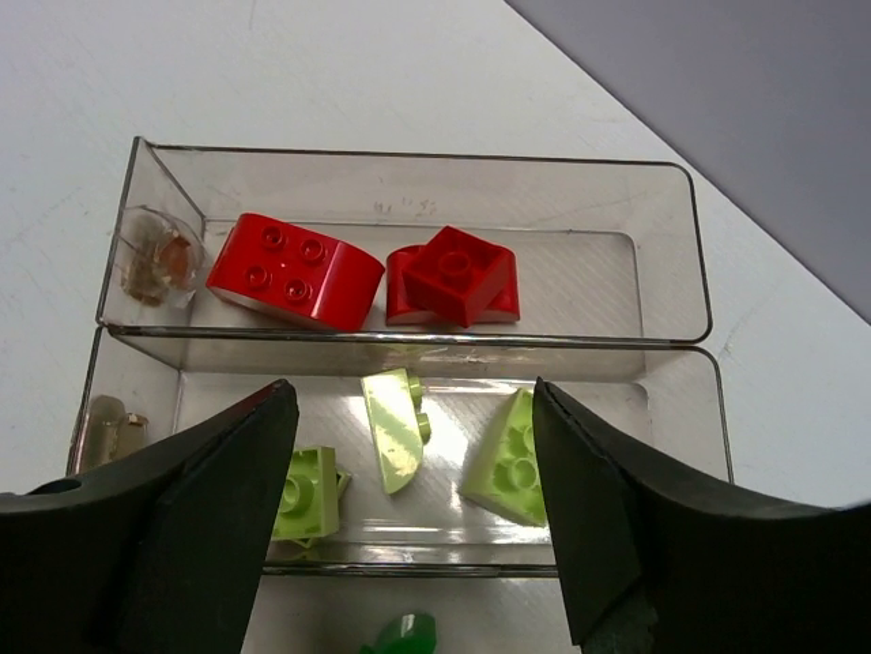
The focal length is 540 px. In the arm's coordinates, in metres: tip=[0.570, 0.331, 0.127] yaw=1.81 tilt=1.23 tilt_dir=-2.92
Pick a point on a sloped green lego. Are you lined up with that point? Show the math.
Sloped green lego: at (395, 394)
Spot straight below the gripper: (412, 432)
Offset right in the picture ≈ -0.007 m
Offset up in the picture ≈ 0.015 m
Picture right, in the arm's axes = (cos(yaw), sin(yaw)) = (cos(1.81), sin(1.81)) = (-0.237, 0.972)
Picture up, in the arm's axes = (-sin(yaw), cos(yaw)) = (-0.972, -0.237)
Move = offset right × picture right + offset up × picture up = -0.007 × (-0.237, 0.972) + 0.015 × (-0.972, -0.237) = (-0.013, -0.010) m
New position = tip + move = (0.570, 0.331) + (-0.013, -0.010) = (0.557, 0.321) m
Length of the move = √((-0.013)² + (-0.010)²) = 0.016 m
Lined up (within 0.02 m)? 0.016 < 0.02, so yes
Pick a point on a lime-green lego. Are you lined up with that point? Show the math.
Lime-green lego: at (309, 496)
Spot straight below the gripper: (412, 432)
Offset right in the picture ≈ -0.036 m
Offset up in the picture ≈ -0.025 m
Picture right, in the arm's axes = (cos(yaw), sin(yaw)) = (cos(1.81), sin(1.81)) = (-0.237, 0.972)
Picture up, in the arm's axes = (-sin(yaw), cos(yaw)) = (-0.972, -0.237)
Move = offset right × picture right + offset up × picture up = -0.036 × (-0.237, 0.972) + (-0.025) × (-0.972, -0.237) = (0.033, -0.029) m
New position = tip + move = (0.570, 0.331) + (0.033, -0.029) = (0.603, 0.302) m
Length of the move = √(0.033² + (-0.029)²) = 0.044 m
Lined up (within 0.02 m)? 0.044 ≥ 0.02, so no
